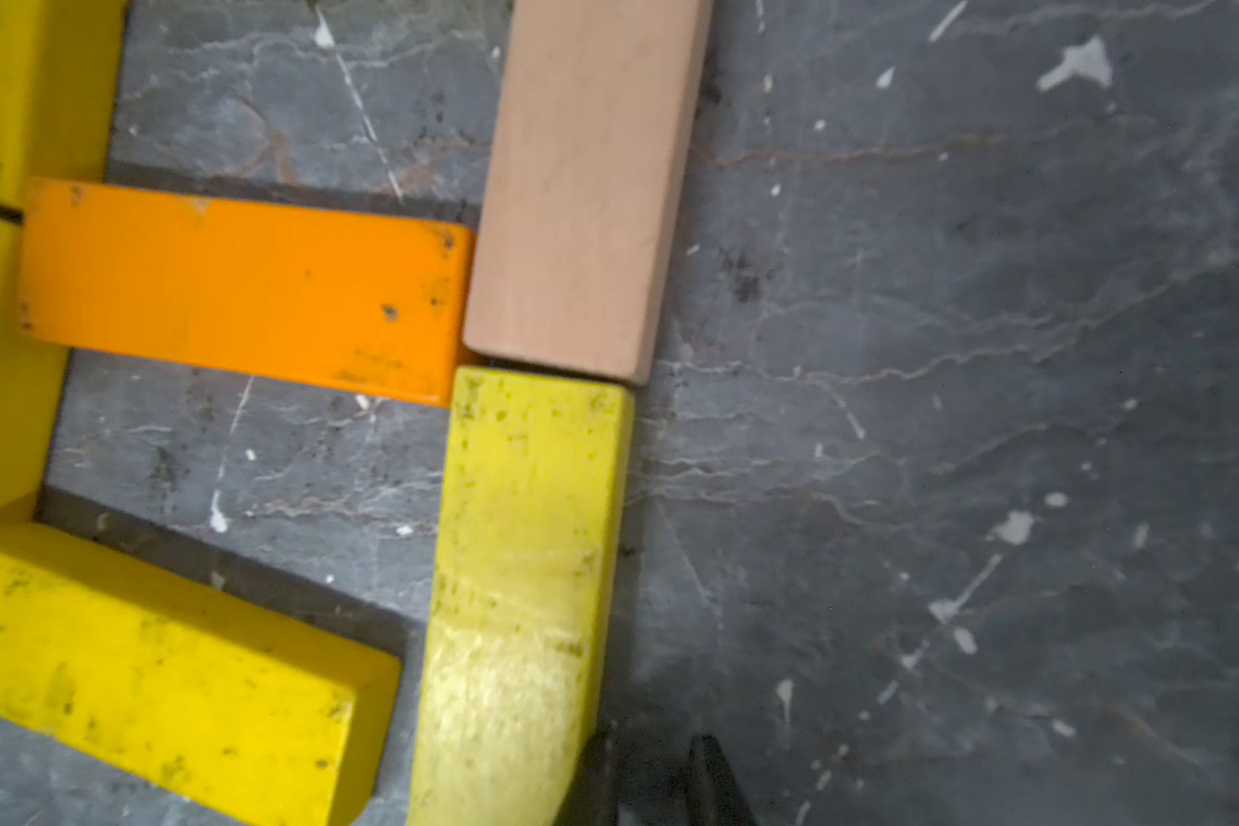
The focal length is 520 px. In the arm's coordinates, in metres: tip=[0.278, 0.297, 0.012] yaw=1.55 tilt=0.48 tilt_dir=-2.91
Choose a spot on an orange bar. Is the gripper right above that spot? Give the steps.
Orange bar: at (318, 297)
Going straight down, the gripper lands at: (663, 751)
Offset right in the image ≈ -0.059 m
Offset up in the image ≈ 0.077 m
Image right, in the arm's axes = (cos(yaw), sin(yaw)) = (cos(1.55), sin(1.55)) = (0.021, 1.000)
Image up, in the arm's axes = (-sin(yaw), cos(yaw)) = (-1.000, 0.021)
Move = offset right × image right + offset up × image up = -0.059 × (0.021, 1.000) + 0.077 × (-1.000, 0.021) = (-0.078, -0.057) m
Target = tip + move = (0.278, 0.297) + (-0.078, -0.057) = (0.200, 0.240) m
Distance to move = √((-0.078)² + (-0.057)²) = 0.097 m
Lined up (within 0.02 m)? 0.097 ≥ 0.02, so no
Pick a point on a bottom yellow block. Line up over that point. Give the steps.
Bottom yellow block: at (539, 432)
Going straight down, the gripper lands at: (663, 751)
Offset right in the image ≈ -0.019 m
Offset up in the image ≈ 0.055 m
Image right, in the arm's axes = (cos(yaw), sin(yaw)) = (cos(1.55), sin(1.55)) = (0.021, 1.000)
Image up, in the arm's axes = (-sin(yaw), cos(yaw)) = (-1.000, 0.021)
Move = offset right × image right + offset up × image up = -0.019 × (0.021, 1.000) + 0.055 × (-1.000, 0.021) = (-0.055, -0.018) m
Target = tip + move = (0.278, 0.297) + (-0.055, -0.018) = (0.223, 0.279) m
Distance to move = √((-0.055)² + (-0.018)²) = 0.058 m
Lined up before moving (within 0.02 m)? 0.058 ≥ 0.02, so no
